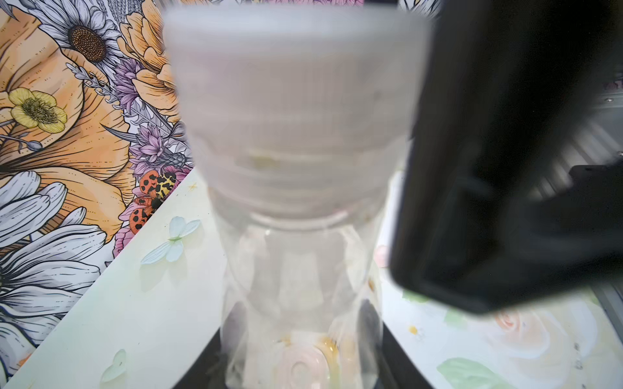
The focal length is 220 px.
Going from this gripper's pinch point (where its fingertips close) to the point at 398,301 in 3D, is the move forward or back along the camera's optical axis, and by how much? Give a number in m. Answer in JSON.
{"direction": "forward", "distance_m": 0.167}

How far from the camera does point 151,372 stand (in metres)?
0.28

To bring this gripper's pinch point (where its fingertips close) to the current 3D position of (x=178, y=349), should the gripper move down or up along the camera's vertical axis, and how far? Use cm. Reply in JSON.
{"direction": "down", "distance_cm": 15.0}

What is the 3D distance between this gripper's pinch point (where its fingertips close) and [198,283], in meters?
0.32

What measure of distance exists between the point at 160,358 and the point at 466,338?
36.9 cm

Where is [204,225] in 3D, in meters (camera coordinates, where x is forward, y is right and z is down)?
(0.438, -0.202, 0.071)

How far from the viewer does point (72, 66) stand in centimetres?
37.4

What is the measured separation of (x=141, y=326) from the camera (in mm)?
325

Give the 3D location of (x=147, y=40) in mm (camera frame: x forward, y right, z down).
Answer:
(492, -355, -312)

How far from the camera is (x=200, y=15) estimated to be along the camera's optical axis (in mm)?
103

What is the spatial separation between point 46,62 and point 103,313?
1.273ft

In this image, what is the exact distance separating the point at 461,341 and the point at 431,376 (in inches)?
1.81

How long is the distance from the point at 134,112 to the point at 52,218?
0.23 metres

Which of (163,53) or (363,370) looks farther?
(163,53)

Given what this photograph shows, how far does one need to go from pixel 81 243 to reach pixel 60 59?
0.972ft

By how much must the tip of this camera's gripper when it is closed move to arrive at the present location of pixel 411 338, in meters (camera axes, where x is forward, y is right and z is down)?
(0.141, 0.116, 0.102)

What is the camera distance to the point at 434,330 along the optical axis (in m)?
0.24

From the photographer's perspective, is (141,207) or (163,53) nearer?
(141,207)

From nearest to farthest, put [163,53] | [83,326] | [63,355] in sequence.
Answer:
[63,355] < [83,326] < [163,53]

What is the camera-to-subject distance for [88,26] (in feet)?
1.29

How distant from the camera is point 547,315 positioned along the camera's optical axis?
222mm

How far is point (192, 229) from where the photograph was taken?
43.7cm

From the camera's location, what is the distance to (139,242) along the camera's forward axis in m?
0.45

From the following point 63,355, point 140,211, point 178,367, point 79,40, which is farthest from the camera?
point 140,211

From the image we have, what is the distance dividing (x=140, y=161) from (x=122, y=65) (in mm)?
185

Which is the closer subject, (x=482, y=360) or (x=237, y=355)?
(x=237, y=355)

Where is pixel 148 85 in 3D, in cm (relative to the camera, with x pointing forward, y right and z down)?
(49.8, -35.5, -21.9)
